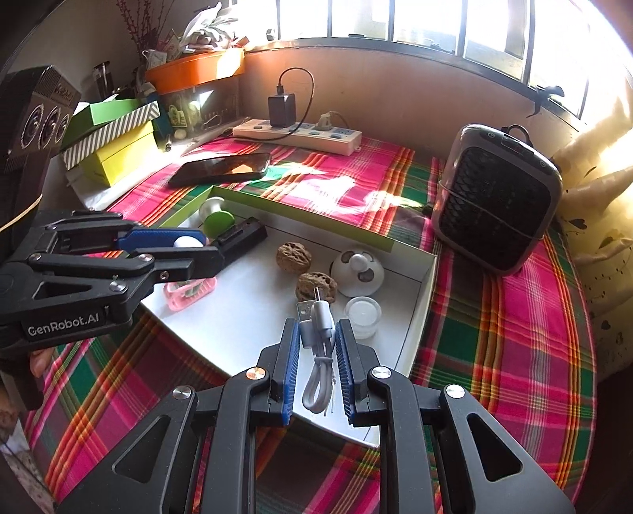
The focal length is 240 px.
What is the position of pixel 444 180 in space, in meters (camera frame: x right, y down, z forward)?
(0.124, -0.081, 0.199)

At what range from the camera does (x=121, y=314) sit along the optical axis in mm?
70

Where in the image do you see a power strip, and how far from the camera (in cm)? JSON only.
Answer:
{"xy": [301, 135], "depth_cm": 37.9}

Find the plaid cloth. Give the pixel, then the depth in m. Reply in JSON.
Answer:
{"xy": [514, 336], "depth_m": 0.161}

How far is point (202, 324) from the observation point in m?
0.174

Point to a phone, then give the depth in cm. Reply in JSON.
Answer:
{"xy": [222, 169], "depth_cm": 32.1}

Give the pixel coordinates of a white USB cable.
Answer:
[319,356]

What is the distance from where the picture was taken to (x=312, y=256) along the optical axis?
0.723ft

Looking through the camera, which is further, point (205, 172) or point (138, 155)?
point (138, 155)

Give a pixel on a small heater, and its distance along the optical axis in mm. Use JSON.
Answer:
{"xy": [497, 198], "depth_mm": 161}

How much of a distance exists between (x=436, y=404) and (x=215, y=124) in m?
0.678

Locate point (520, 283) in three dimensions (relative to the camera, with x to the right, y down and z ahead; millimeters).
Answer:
(230, 20, 200)

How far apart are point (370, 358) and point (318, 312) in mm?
38

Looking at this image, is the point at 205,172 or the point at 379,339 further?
the point at 205,172

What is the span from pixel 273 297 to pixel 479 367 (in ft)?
0.584

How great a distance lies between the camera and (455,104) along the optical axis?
12.85 inches

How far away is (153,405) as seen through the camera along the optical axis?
0.421 ft

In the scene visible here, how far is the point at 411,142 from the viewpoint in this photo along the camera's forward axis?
42.9 centimetres

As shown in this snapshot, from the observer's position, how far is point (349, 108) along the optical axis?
448 mm

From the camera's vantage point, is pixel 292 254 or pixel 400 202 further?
pixel 400 202

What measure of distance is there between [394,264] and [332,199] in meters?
0.122

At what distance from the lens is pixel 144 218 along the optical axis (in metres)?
0.273
